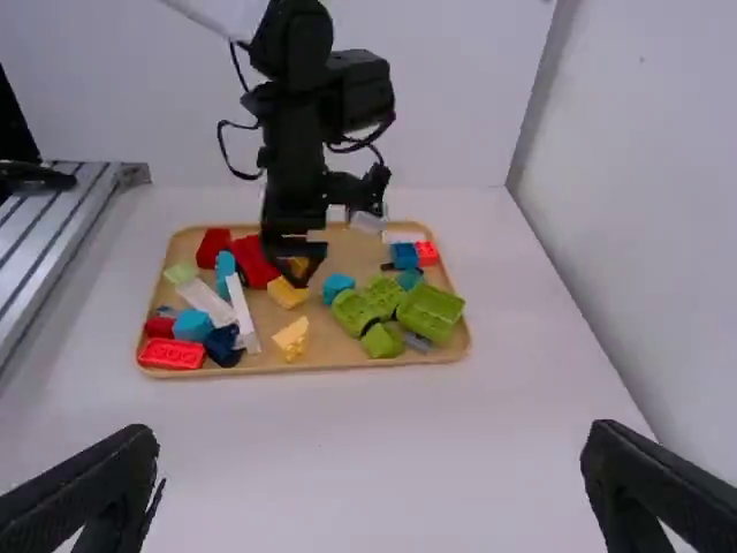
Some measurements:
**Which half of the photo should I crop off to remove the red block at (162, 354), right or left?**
left

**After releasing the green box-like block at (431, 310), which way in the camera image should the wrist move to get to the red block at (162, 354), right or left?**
left

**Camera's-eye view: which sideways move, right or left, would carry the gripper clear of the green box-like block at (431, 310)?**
left

